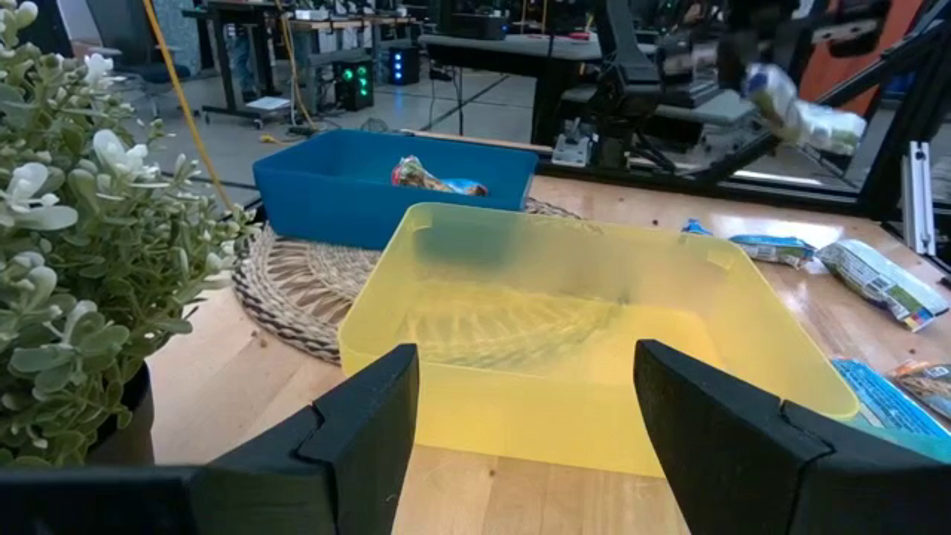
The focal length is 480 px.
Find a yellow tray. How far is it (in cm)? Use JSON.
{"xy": [580, 342], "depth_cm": 36.6}
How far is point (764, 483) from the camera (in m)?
0.06
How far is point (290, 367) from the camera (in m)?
0.32
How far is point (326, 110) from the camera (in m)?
4.82
